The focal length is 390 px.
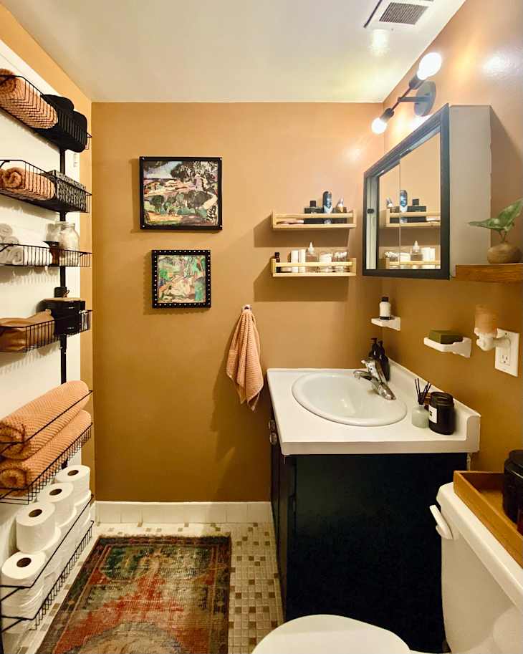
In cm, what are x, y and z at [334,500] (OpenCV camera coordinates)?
(27, 64, 143)

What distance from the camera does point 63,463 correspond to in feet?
6.09

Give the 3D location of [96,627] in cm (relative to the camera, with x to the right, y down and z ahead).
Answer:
(-71, 130, 168)

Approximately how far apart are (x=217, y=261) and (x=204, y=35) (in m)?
1.08

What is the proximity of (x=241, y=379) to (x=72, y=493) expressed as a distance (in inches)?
39.2

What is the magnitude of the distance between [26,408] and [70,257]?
0.72 m

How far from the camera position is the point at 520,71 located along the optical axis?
116cm

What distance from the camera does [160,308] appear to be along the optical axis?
2.33m

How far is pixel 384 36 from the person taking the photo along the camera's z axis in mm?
1675

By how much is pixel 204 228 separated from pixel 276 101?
33.1 inches

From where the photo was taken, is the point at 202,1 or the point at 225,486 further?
the point at 225,486

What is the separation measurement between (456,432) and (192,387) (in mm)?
1477

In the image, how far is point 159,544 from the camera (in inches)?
87.1

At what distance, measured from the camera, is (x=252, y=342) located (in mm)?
2260

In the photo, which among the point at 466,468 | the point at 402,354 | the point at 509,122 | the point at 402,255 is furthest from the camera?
the point at 402,354

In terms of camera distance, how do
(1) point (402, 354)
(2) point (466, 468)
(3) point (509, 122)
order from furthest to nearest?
(1) point (402, 354) > (2) point (466, 468) > (3) point (509, 122)

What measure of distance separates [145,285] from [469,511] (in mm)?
1944

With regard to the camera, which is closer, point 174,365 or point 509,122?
point 509,122

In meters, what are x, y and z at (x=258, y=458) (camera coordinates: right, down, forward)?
(-0.02, 0.82, 2.42)

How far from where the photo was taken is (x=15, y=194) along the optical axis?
144cm

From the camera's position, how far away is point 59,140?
1807 millimetres

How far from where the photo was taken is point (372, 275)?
205 centimetres

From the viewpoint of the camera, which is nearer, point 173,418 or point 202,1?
point 202,1
